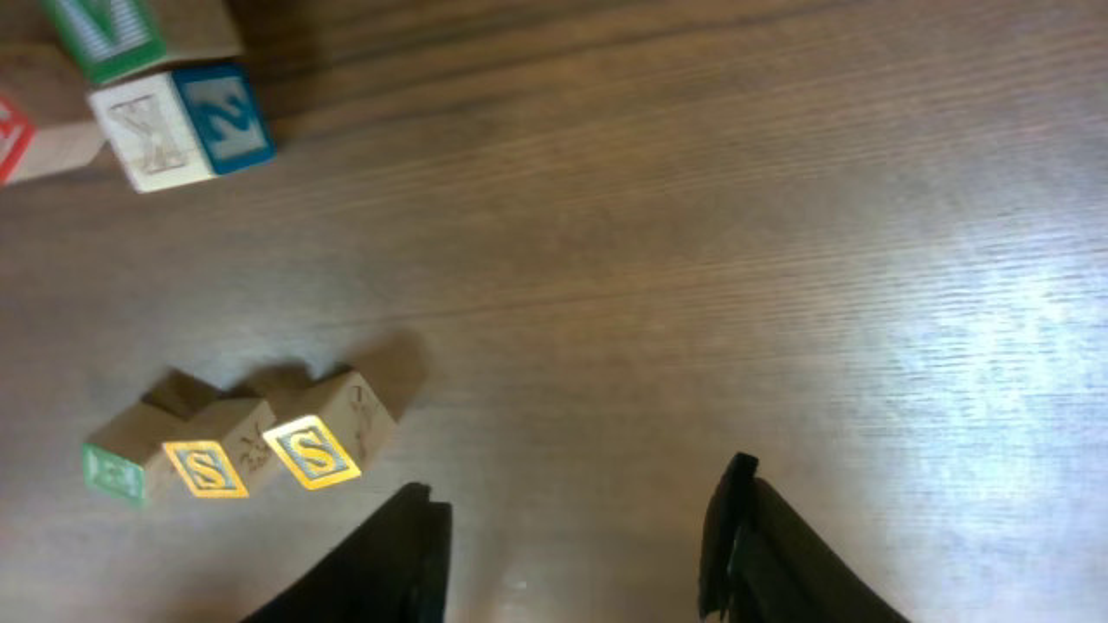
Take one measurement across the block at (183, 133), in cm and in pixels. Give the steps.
True size ≈ 3.1 cm
Edges: (167, 73), (197, 181)
Size in pixels = √((197 - 167)² + (181 - 73)²) = 112 px
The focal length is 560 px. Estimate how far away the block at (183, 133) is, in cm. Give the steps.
Distance = focal length × true size / size in pixels = 560 × 3.1 / 112 = 15.5 cm
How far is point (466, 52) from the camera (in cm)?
16.9
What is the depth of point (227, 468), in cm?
22.9
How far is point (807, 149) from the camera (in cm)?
16.1
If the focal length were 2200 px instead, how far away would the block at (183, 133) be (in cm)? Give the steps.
Distance = focal length × true size / size in pixels = 2200 × 3.1 / 112 = 60.9 cm
